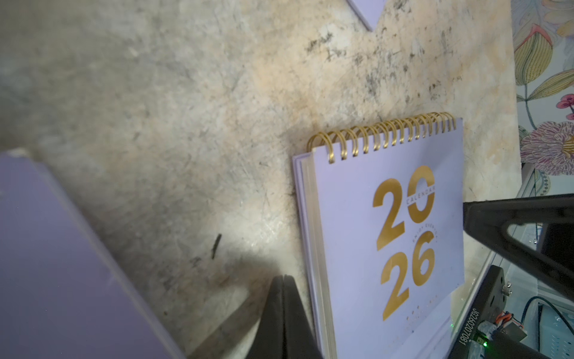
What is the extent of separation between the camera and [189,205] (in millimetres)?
76

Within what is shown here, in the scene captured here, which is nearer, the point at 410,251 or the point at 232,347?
the point at 232,347

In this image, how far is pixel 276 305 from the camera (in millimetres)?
75

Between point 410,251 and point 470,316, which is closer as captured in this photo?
point 410,251

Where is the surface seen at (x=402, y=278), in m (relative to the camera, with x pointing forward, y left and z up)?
(0.132, -0.078, -0.064)

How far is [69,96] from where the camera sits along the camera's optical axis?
0.191 ft

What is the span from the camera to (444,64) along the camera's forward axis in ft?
0.545

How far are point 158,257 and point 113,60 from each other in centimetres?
6.2

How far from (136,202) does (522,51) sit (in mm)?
493

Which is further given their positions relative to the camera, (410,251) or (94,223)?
(410,251)

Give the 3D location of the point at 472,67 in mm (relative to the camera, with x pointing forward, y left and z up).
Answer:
(194, -182, 97)

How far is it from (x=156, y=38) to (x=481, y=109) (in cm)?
29.0

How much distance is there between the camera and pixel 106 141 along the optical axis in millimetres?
63

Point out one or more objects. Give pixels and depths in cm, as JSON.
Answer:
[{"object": "mottled table", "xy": [185, 109], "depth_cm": 7.3}, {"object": "lavender calendar", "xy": [388, 248], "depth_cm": 12.1}, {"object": "blurred purple calendar", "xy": [62, 264], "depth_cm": 5.0}]

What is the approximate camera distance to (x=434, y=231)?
0.488ft

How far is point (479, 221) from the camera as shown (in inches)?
6.37

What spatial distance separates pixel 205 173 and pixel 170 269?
1.39 inches

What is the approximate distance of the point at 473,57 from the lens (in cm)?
19.4
